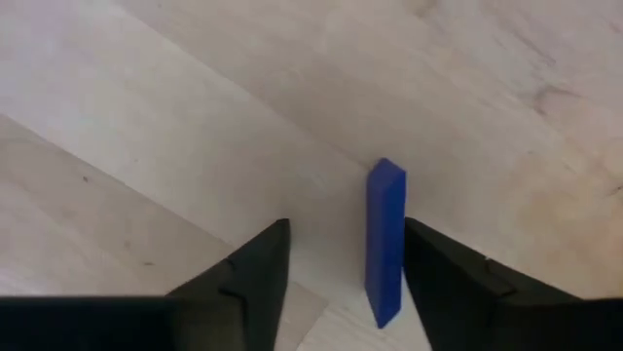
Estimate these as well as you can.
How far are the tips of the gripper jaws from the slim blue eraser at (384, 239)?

21 mm

